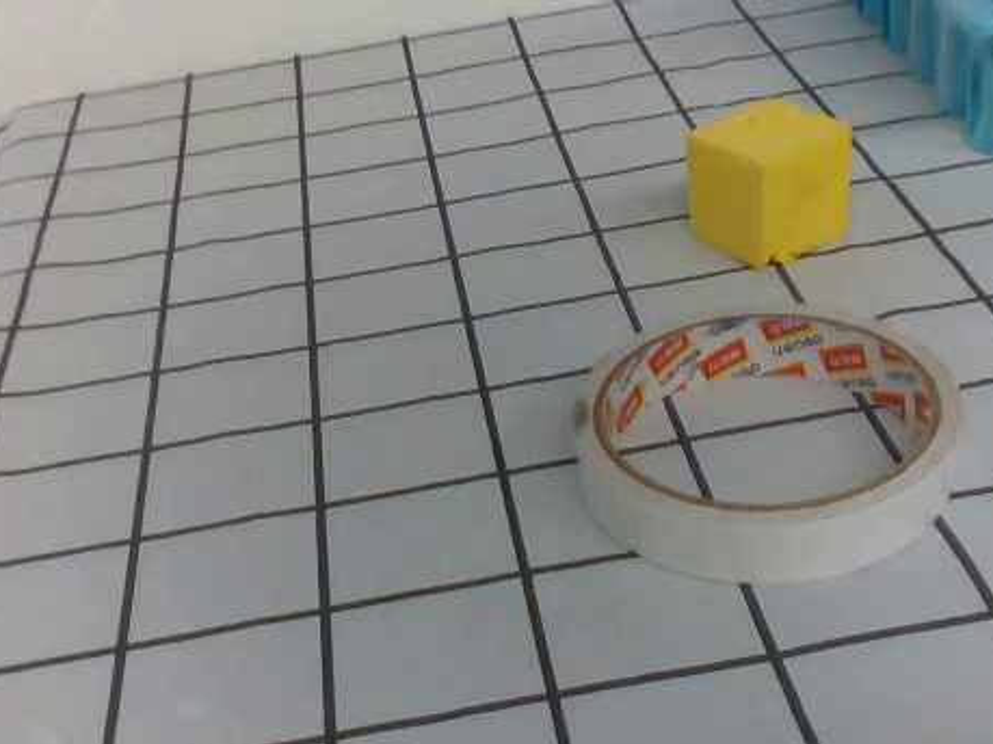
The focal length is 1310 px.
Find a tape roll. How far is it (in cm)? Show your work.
Location: (831, 535)
Endpoints: (581, 468), (961, 421)
Apparent span = sqrt((961 - 581)^2 + (468 - 421)^2) = 383 px
Physical span ≈ 9.3 cm
Distance from the camera = focal length * physical span / apparent span = 1310 * 9.3 / 383 = 31.8 cm
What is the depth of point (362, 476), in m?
0.367
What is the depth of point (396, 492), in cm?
35.9
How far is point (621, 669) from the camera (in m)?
0.298
